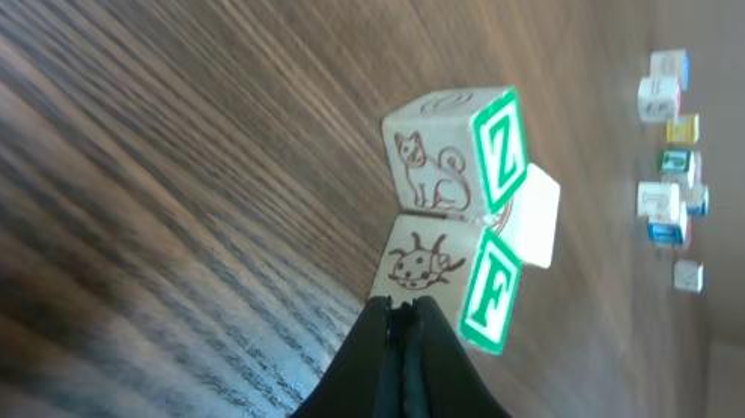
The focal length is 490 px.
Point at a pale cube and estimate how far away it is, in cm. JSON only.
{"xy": [658, 92], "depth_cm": 42.0}
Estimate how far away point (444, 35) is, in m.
0.17
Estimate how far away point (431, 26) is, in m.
0.16
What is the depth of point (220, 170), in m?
0.10
